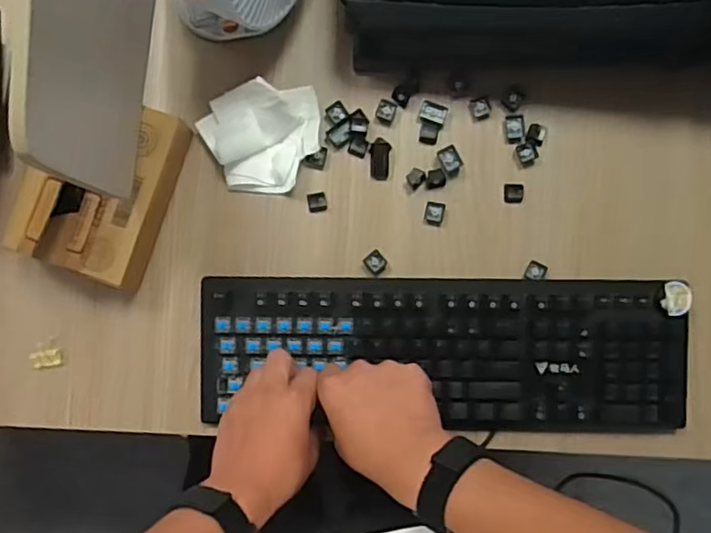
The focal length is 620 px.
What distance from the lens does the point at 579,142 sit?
609mm

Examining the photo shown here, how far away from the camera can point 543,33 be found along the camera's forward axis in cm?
53.9

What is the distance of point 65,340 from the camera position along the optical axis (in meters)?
0.599

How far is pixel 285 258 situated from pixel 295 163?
0.093m

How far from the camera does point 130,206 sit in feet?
1.813

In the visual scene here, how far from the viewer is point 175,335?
0.600 m

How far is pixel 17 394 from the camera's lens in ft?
1.961

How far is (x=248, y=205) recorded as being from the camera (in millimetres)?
603

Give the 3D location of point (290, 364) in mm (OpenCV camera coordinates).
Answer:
(-57, 86, 544)

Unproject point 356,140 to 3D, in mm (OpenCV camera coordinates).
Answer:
(1, -122, 600)

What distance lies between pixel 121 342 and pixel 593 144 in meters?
0.502

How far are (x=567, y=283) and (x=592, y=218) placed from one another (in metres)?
0.069

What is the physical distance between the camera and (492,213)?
1.991 ft

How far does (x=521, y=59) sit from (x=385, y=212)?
0.623 ft

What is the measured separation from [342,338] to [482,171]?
0.699 feet

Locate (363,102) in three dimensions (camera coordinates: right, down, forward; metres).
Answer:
(0.008, -0.162, 0.609)

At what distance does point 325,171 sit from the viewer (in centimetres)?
60.7

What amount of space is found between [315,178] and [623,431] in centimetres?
38.9
